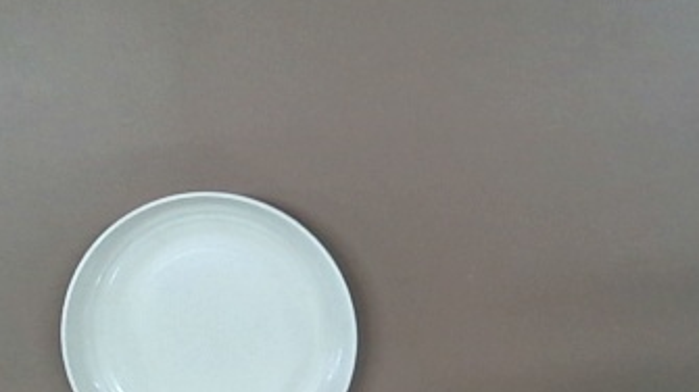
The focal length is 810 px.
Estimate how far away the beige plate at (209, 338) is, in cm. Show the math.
Real size ~ 20.0 cm
Edge pixels: (61, 336), (357, 336)
Size in the image = 357 - 61 = 296 px
Distance from the camera = focal length * real size / size in the image = 810 * 20.0 / 296 = 54.7 cm
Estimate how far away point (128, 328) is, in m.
0.560
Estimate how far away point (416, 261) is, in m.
0.555
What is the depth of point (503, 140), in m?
0.541
